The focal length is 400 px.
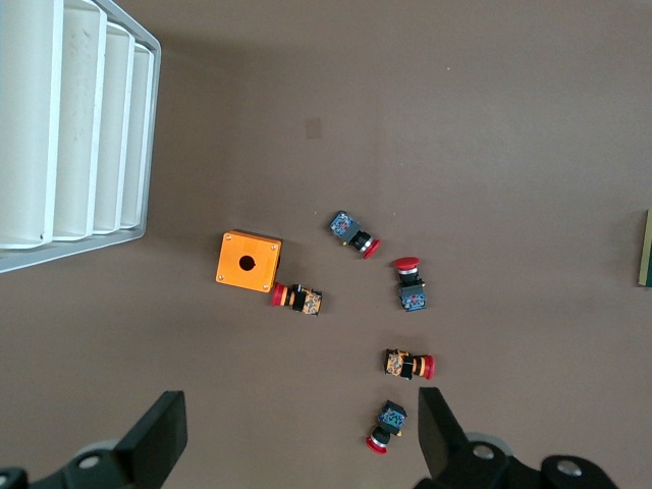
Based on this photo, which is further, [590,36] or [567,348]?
[567,348]

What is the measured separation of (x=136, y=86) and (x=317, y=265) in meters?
0.358

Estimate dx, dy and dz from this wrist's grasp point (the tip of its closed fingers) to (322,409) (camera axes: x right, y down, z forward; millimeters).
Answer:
(-1, 202, 486)

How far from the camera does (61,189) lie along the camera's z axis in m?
0.427

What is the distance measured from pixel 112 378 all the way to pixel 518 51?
31.69 inches

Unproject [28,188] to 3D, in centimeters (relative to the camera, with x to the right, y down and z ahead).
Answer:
(-28.4, -5.6, 36.9)

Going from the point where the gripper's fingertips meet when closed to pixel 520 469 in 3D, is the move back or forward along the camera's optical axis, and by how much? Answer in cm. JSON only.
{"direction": "back", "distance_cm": 5.9}

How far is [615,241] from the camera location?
61.1cm

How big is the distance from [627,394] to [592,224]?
0.973 feet

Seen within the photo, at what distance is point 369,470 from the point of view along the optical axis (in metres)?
0.669

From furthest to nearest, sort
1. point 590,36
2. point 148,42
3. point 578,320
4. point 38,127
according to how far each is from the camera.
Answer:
point 578,320 → point 590,36 → point 148,42 → point 38,127

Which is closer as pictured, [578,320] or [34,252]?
[34,252]

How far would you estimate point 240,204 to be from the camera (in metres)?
0.599

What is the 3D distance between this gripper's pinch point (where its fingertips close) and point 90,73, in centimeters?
44.0

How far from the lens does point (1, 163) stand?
35.8cm

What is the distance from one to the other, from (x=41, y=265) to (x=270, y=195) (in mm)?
377

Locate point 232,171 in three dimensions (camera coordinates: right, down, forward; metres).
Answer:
(-0.145, -0.116, 0.592)

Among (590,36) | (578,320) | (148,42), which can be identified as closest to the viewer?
(148,42)

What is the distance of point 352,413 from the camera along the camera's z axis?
652 mm

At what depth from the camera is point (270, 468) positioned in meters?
0.667

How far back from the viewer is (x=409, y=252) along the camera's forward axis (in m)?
0.612

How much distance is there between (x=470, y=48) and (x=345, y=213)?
0.298 meters

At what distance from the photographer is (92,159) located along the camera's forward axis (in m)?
0.439

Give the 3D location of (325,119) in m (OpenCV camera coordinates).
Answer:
(-0.005, -0.190, 0.581)

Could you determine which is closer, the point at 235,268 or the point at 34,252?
the point at 34,252

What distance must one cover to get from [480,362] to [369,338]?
18.7 centimetres

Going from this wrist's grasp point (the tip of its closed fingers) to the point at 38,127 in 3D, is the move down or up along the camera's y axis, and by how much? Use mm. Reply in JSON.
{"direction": "up", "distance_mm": 175}
